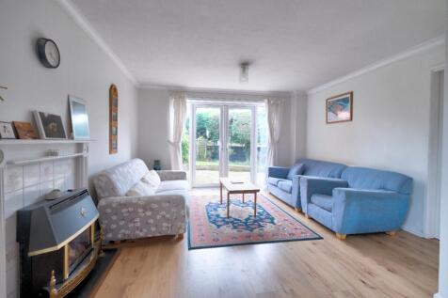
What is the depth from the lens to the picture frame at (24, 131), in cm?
132.3
